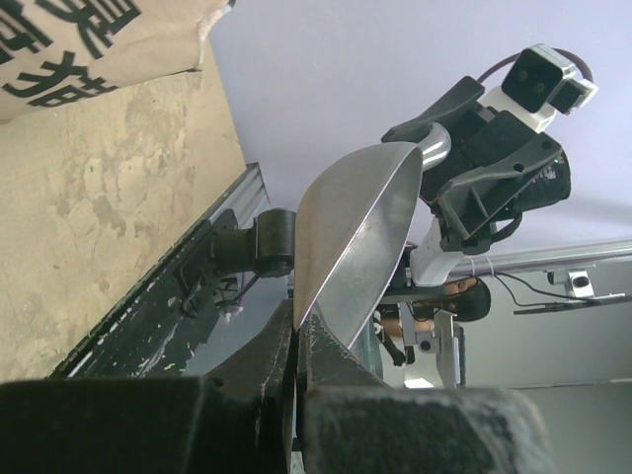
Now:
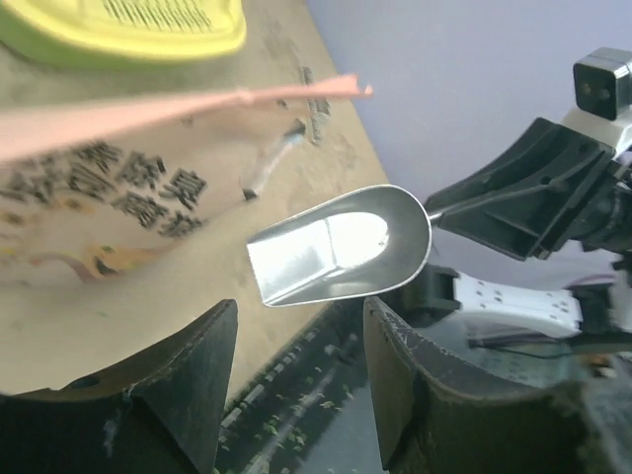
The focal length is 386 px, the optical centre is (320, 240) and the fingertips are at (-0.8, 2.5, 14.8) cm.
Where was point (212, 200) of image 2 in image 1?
[140, 52]
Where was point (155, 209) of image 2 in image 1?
[19, 34]
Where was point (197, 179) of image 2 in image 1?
[127, 2]
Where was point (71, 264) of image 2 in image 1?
out of view
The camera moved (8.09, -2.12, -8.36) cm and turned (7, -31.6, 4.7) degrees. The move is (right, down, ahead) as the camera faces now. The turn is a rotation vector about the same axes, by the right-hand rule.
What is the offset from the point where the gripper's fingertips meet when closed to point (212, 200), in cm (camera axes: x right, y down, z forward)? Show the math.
In image 1: (140, 52)
Lens distortion: small
Corrected for the turn = (140, 52) rotated by (-7, 31.6, -4.7) degrees = (357, 127)
Disparity in x = 357 − 212 = 145 px
Pixels from centre = 357 − 320 = 37 px
Depth = (focal length × move right − pixels from centre × move ahead) ÷ disparity = (386 × 8.09 − 37 × (-8.36)) ÷ 145 = (3122.74 − (-309.32)) ÷ 145 = 3432.06 ÷ 145 = 23.7 cm
Right of the camera = (x − centre x) × depth ÷ focal length = (212 − 320) × 23.7 ÷ 386 = -6.6 cm
Down from the camera = (y − centre y) × depth ÷ focal length = (200 − 240) × 23.7 ÷ 386 = -2.5 cm
From the fingertips = (right, down, depth) − fingertips = (-6.6, -2.5, 23.7) − (-0.8, 2.5, 14.8) = (-5.8, -5.0, 8.9) cm
Would the fingertips close on that exact spot? no
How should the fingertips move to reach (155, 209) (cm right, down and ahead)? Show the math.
In image 1: (19, 34)
Lens distortion: small
Corrected for the turn = (19, 34) rotated by (-7, 31.6, -4.7) degrees = (274, 138)
Disparity in x = 274 − 155 = 119 px
Pixels from centre = 274 − 320 = -46 px
Depth = (focal length × move right − pixels from centre × move ahead) ÷ disparity = (386 × 8.09 − (-46) × (-8.36)) ÷ 119 = (3122.74 − 384.56) ÷ 119 = 2738.18 ÷ 119 = 23.0 cm
Right of the camera = (x − centre x) × depth ÷ focal length = (155 − 320) × 23.0 ÷ 386 = -9.8 cm
Down from the camera = (y − centre y) × depth ÷ focal length = (209 − 240) × 23.0 ÷ 386 = -1.8 cm
From the fingertips = (right, down, depth) − fingertips = (-9.8, -1.8, 23.0) − (-0.8, 2.5, 14.8) = (-9.0, -4.3, 8.2) cm
Would the fingertips close on that exact spot? no
